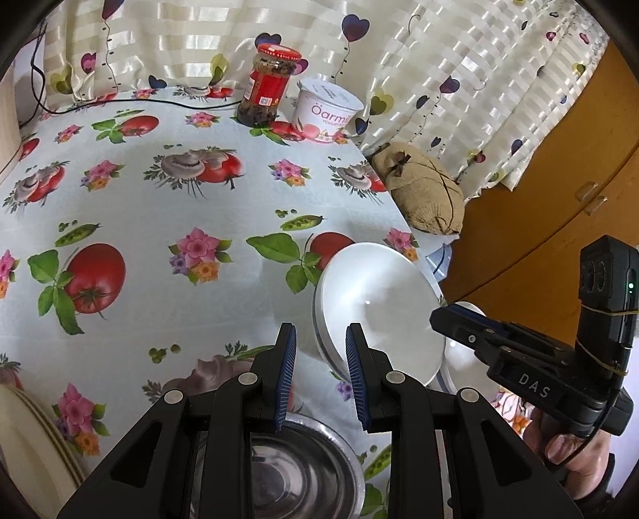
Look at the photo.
Input: Is the point at [474, 188] nearer to the camera than the point at [275, 182], or the other way round?
Output: the point at [275, 182]
Input: What's the camera's distance to the point at [398, 67] (cm)? Round it.
Output: ~41 cm
Input: What's the z-distance of the point at [519, 352] from the camera (cm)? Round it.
Output: ~9 cm
Input: How long would a straight line from the point at [398, 67] to the point at [468, 257] be (cm)? Round it.
Output: ~74 cm
Input: The point at [468, 257] is how far from the camera (cm)? Round it.
Output: ~85 cm
Input: Please determine how far apart the point at [519, 352] and the point at [275, 182] are. I need it in cm. Round it.
Output: ~29 cm
